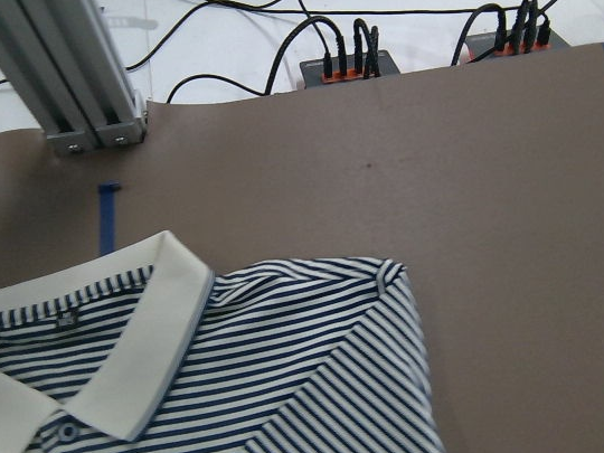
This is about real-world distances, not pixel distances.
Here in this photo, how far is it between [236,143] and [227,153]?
0.42 inches

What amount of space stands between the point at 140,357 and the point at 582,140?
13.39 inches

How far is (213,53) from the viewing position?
56.2 cm

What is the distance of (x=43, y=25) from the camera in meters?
0.282

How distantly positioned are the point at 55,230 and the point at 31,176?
0.050 metres

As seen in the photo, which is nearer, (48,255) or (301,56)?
(48,255)

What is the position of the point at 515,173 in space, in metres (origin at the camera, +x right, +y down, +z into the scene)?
(0.151, -0.037, 0.368)

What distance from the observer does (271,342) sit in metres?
0.314

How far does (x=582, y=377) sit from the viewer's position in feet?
0.998

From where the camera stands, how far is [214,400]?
0.985ft

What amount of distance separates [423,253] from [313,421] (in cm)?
12.8

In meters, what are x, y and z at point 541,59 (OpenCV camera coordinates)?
(0.192, -0.133, 0.416)

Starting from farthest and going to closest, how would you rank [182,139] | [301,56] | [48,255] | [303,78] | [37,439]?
1. [301,56]
2. [303,78]
3. [182,139]
4. [48,255]
5. [37,439]

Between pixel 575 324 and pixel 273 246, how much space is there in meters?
0.195

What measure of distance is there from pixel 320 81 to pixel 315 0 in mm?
156

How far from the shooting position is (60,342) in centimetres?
31.5

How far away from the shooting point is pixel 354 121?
1.280 ft

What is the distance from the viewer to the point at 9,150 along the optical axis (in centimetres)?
37.8

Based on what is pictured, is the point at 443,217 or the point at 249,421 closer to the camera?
the point at 249,421

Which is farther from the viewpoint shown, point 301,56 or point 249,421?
point 301,56

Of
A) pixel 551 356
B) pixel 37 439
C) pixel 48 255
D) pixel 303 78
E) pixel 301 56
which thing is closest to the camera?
pixel 37 439

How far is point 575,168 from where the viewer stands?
1.212ft

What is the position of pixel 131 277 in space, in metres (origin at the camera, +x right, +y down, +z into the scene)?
(-0.107, 0.032, 0.322)
